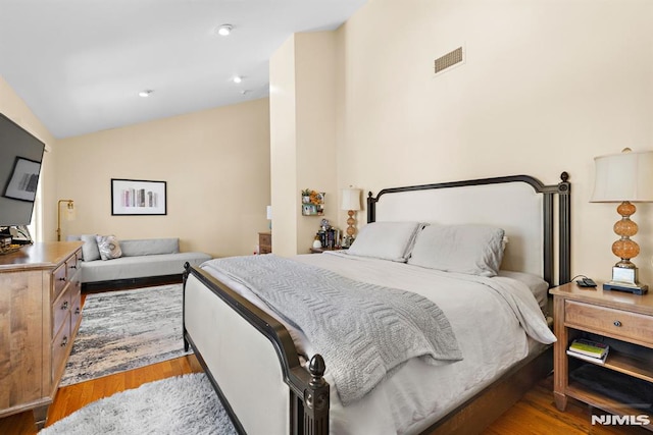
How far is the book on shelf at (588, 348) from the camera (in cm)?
176.5
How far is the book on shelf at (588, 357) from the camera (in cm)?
172.1
